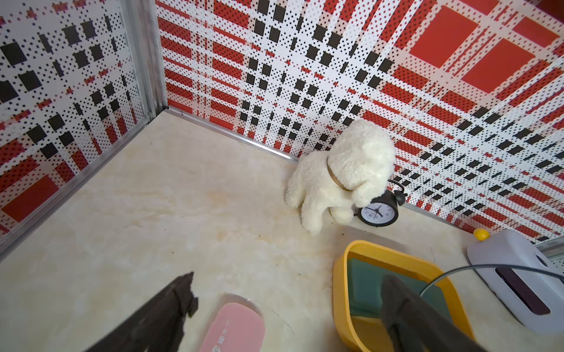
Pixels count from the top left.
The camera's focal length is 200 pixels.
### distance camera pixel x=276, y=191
0.46 m

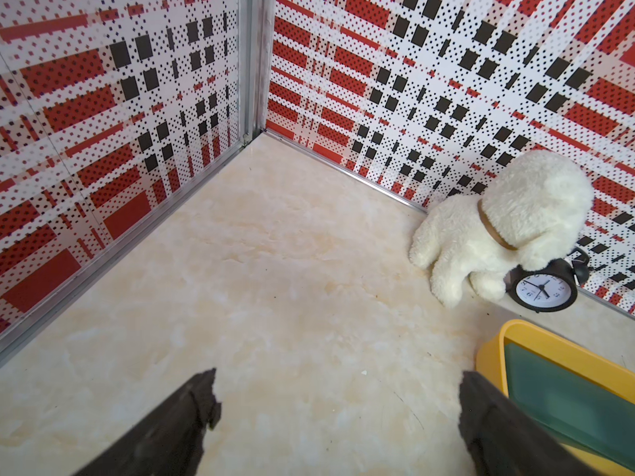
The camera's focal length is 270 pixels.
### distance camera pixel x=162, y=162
0.42 m

